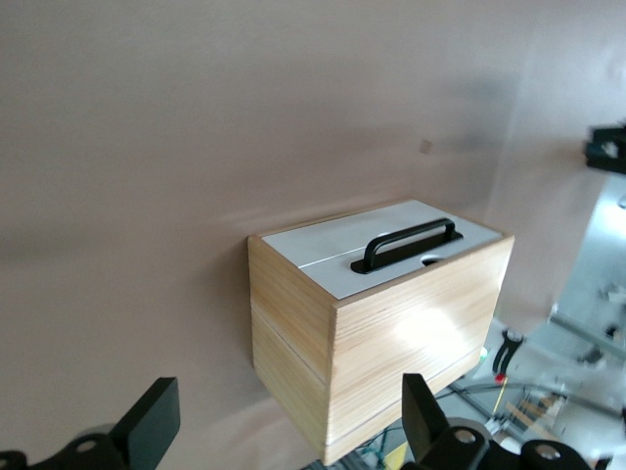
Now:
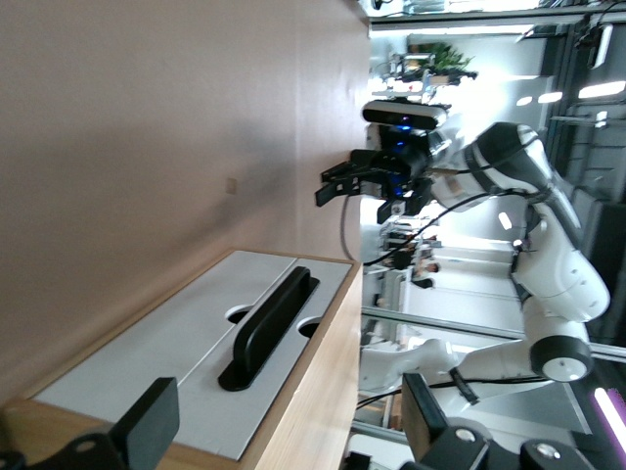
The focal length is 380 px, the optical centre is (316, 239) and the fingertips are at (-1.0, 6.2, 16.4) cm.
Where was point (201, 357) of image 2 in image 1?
[348, 251]
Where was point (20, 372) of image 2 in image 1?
[258, 222]
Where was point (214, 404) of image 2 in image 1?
[342, 274]
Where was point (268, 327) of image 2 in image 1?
[401, 250]
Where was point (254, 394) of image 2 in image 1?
[367, 278]
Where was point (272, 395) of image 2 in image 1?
[377, 282]
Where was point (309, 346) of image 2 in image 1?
[421, 269]
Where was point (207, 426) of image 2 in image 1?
[332, 281]
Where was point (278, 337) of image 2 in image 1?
[403, 257]
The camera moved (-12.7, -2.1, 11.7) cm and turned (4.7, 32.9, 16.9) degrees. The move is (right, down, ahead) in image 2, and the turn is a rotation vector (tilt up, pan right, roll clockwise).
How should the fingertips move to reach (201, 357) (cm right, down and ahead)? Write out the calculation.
Match in image 1: (348, 251)
Lens distortion: small
With the camera's turn undone = (348, 251) rotated by (-4.7, -32.9, -16.9) degrees = (124, 311)
Shift in x = 124 - 201 = -77 px
Pixels from centre = 124 - 316 = -192 px
Depth = (focal length * move right - pixels from centre * move ahead) / shift = (380 * (-12.7) - (-192) * 11.7) / (-77) = (-4826 - (-2246.4)) / (-77) = -2579.6 / (-77) = 33.5 cm
Right of the camera = (x - centre x) * depth / focal length = (201 - 316) * 33.5 / 380 = -10.1 cm
Down from the camera = (y - centre y) * depth / focal length = (357 - 239) * 33.5 / 380 = 10.4 cm
Offset = (right, down, depth) - fingertips = (-10.1, 10.4, 33.5) - (-1.0, 6.2, 16.4) = (-9.1, 4.2, 17.1) cm
Would closing now pinch that exact spot? no
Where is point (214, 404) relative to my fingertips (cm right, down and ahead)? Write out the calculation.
Match in image 1: (342, 274)
Lens distortion: small
With the camera's turn undone = (342, 274) rotated by (-4.7, -32.9, -16.9) degrees = (125, 338)
Shift in x = 125 - 214 = -89 px
Pixels from centre = 125 - 316 = -191 px
Depth = (focal length * move right - pixels from centre * move ahead) / shift = (380 * (-12.7) - (-191) * 11.7) / (-89) = (-4826 - (-2234.7)) / (-89) = -2591.3 / (-89) = 29.1 cm
Right of the camera = (x - centre x) * depth / focal length = (214 - 316) * 29.1 / 380 = -7.8 cm
Down from the camera = (y - centre y) * depth / focal length = (404 - 239) * 29.1 / 380 = 12.6 cm
Offset = (right, down, depth) - fingertips = (-7.8, 12.6, 29.1) - (-1.0, 6.2, 16.4) = (-6.8, 6.4, 12.7) cm
Would closing now pinch that exact spot? no
